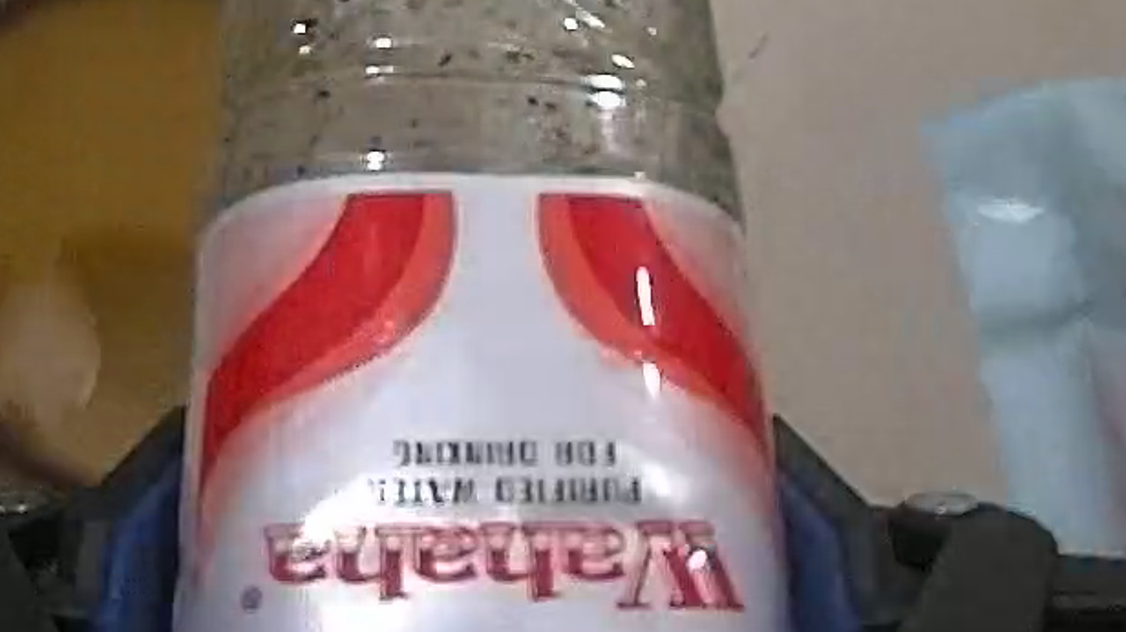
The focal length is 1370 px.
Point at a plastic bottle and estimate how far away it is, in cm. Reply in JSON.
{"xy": [485, 559], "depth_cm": 9.8}
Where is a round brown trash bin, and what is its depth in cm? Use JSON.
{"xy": [39, 189], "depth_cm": 65.6}
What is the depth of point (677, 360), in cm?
11.0
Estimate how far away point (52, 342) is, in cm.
70.8
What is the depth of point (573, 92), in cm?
12.4
